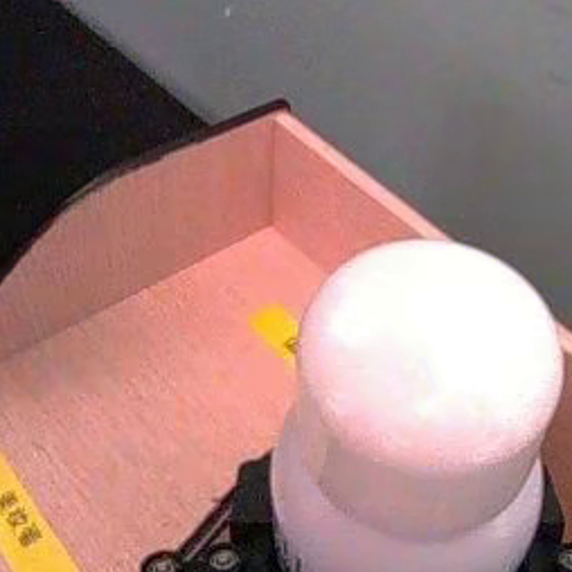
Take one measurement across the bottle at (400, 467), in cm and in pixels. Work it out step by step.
Physical span ~ 4.1 cm
Opposite edges: (274, 446), (541, 491)
Span in pixels = sqrt((541 - 274)**2 + (491 - 446)**2) = 271 px
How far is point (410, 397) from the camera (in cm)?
10.8
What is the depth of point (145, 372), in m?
0.292
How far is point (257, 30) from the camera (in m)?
0.466
